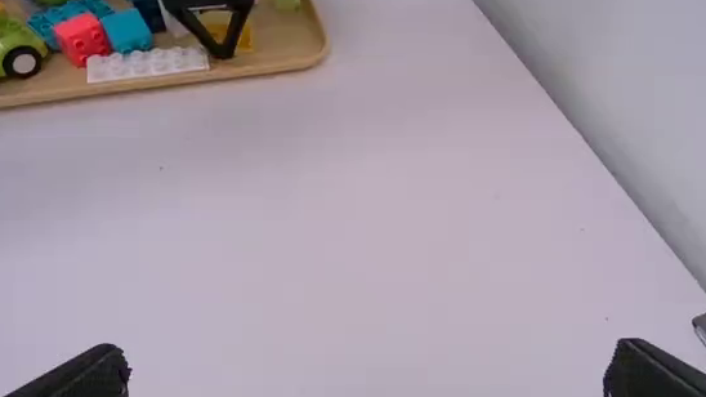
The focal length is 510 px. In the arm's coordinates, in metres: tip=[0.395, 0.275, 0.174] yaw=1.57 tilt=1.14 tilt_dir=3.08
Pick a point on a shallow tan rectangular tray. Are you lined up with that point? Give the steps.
Shallow tan rectangular tray: at (290, 38)
Where the gripper would land if it went straight down: below the picture
Gap right in the picture: about -0.051 m
Gap up in the picture: about 0.377 m
Picture right, in the arm's axes = (cos(yaw), sin(yaw)) = (cos(1.57), sin(1.57)) = (0.001, 1.000)
Picture up, in the arm's axes = (-sin(yaw), cos(yaw)) = (-1.000, 0.001)
Move = gap right * picture right + gap up * picture up = -0.051 * (0.001, 1.000) + 0.377 * (-1.000, 0.001) = (-0.377, -0.051) m
New position = tip + move = (0.395, 0.275) + (-0.377, -0.051) = (0.018, 0.224) m
Length of the move = sqrt((-0.377)^2 + (-0.051)^2) = 0.380 m
Lined up (within 0.02 m)? 0.380 >= 0.02, so no
